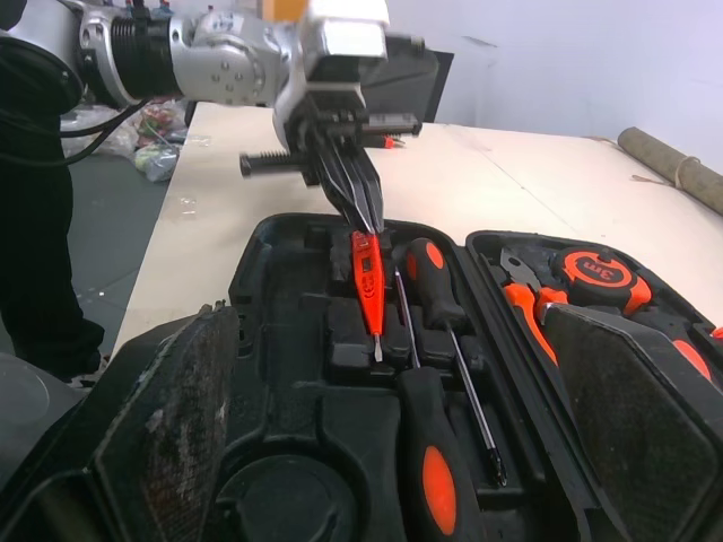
Q1. What's the distance to the orange screwdriver located at (368, 283) from the camera position in m? Number only.
A1. 0.252

Q2. The orange tape measure located at (595, 272) closer than 0.5 m to the lens?
A2. Yes

Q3. Is point (486, 361) farther from the camera than point (475, 472), or is it the other way around?
A3. point (486, 361)

Q4. Point (329, 130): how much farther than point (424, 505) in m? Number only.
A4. 0.118

Q5. point (193, 282) vs point (302, 70), which is further away
A5. point (193, 282)

Q6. Between the orange tape measure located at (595, 272) and the orange screwdriver located at (368, 283), what's the distance in m? Number only.
A6. 0.170

Q7. How far does point (690, 489) lie from the point of view of this shot in m? Number only.
A7. 0.058

